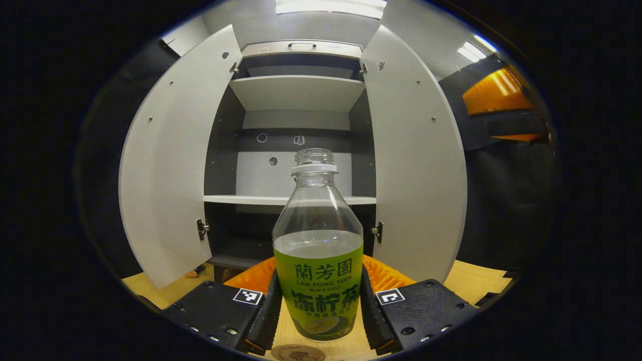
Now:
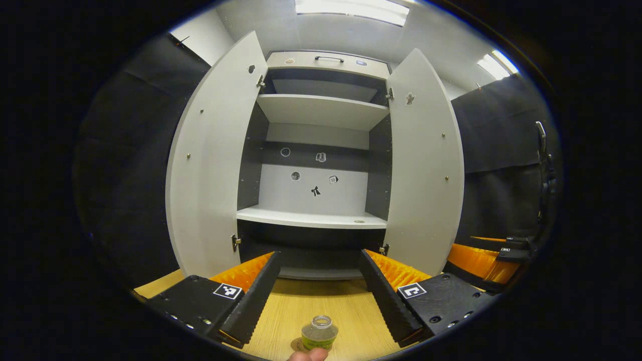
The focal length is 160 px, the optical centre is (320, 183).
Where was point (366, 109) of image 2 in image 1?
[340, 84]
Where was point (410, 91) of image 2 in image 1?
[380, 59]
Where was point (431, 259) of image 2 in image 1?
[441, 226]
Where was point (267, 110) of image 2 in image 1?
[241, 96]
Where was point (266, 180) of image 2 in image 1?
[242, 168]
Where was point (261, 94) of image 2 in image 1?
[234, 79]
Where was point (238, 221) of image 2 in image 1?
[206, 205]
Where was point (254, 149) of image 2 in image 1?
[228, 135]
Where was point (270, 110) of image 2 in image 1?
[244, 96]
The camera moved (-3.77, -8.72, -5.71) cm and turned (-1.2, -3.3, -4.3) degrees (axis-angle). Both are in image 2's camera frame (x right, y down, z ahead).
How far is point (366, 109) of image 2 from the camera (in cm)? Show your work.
Same point in image 1: (340, 84)
Lens distortion: too large to triangulate
Depth: about 49.6 cm
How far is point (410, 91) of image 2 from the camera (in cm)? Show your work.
Same point in image 1: (380, 59)
Lens distortion: too large to triangulate
Depth: about 32.3 cm
